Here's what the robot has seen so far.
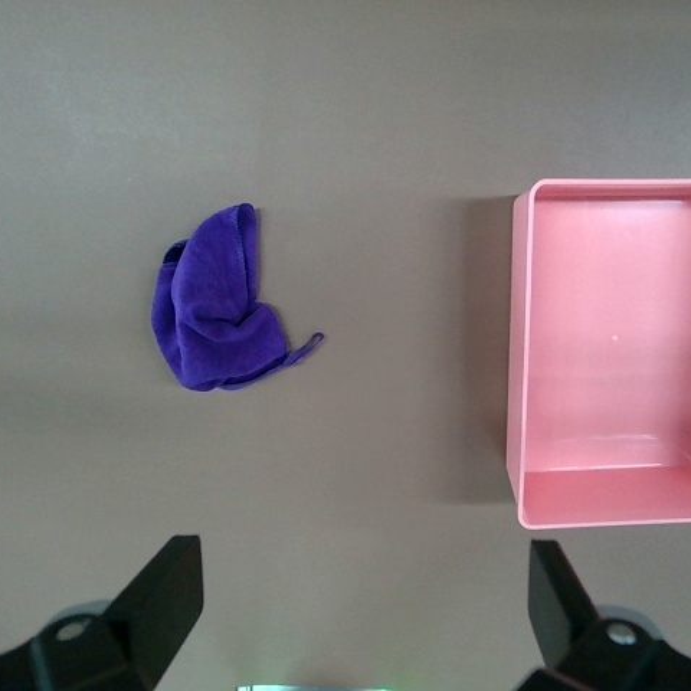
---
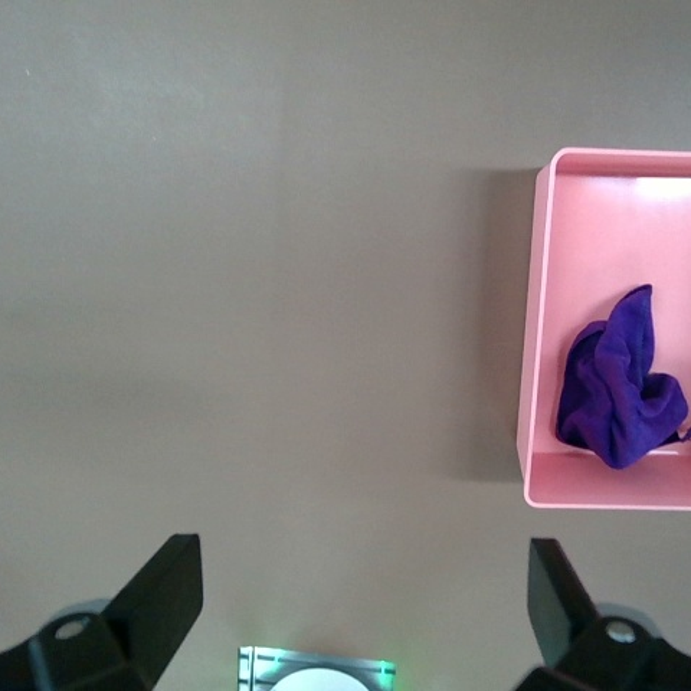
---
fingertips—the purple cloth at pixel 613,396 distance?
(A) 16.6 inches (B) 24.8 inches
(A) 16.6 inches
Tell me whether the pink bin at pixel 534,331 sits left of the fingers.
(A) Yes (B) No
(B) No
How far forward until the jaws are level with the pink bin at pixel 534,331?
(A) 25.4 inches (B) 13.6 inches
(B) 13.6 inches
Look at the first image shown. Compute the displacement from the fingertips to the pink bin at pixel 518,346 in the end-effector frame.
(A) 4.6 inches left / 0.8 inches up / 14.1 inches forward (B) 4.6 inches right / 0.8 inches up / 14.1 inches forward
(B) 4.6 inches right / 0.8 inches up / 14.1 inches forward
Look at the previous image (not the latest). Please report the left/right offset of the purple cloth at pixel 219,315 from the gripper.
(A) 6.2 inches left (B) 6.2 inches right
(A) 6.2 inches left
